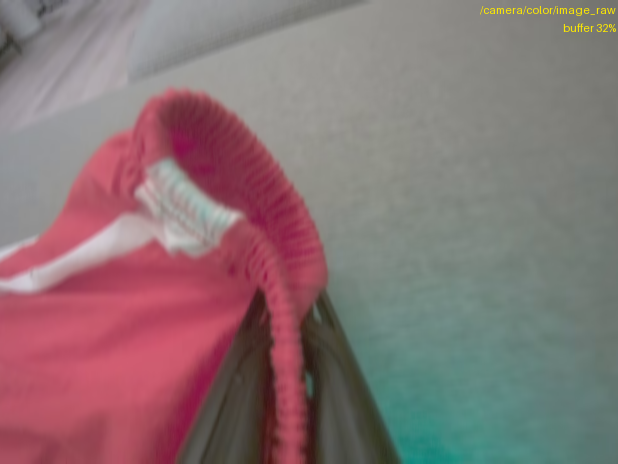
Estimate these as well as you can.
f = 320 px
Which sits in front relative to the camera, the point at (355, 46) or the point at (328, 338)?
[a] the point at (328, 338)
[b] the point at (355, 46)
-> a
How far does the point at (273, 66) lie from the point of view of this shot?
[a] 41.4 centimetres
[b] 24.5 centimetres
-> b
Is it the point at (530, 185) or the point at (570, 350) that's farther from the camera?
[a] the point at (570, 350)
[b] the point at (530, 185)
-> b
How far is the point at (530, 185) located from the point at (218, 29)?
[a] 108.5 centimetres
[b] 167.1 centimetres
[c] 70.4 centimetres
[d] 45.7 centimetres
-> d
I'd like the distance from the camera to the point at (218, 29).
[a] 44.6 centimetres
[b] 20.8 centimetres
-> a
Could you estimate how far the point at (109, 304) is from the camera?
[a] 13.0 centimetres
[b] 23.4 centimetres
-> a
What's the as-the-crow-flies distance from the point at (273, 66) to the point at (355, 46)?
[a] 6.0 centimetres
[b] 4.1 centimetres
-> a
